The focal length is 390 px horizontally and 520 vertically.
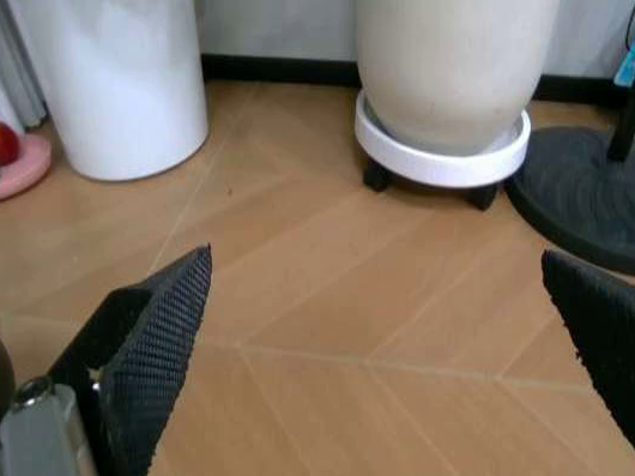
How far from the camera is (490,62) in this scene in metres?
0.629

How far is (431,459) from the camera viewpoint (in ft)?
1.570

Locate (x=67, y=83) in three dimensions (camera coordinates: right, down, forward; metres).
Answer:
(-0.481, -0.223, 0.773)

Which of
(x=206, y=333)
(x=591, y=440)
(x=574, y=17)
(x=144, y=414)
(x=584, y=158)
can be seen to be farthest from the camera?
(x=574, y=17)

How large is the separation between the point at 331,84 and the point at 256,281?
2.248 feet

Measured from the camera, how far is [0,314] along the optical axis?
0.650 metres

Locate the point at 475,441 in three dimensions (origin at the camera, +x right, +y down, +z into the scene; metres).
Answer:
(0.206, 0.200, 0.492)

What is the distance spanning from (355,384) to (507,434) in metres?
0.209

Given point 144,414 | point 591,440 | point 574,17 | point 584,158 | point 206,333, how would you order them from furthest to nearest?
1. point 574,17
2. point 584,158
3. point 206,333
4. point 591,440
5. point 144,414

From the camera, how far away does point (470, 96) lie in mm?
654

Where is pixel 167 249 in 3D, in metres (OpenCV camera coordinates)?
(-0.281, 0.017, 0.741)

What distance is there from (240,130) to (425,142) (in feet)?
1.693

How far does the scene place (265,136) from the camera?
101.8 cm

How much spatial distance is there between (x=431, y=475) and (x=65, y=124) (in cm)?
84.7

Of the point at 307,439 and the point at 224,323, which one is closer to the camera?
the point at 307,439

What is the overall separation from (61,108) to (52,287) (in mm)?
289

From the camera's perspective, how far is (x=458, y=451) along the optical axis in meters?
0.485

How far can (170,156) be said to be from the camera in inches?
35.60

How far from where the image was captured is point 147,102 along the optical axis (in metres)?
0.825

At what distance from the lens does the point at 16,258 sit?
2.424 ft

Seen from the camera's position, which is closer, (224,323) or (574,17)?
(224,323)

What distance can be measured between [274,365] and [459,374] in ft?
0.890

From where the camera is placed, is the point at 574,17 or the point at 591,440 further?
the point at 574,17
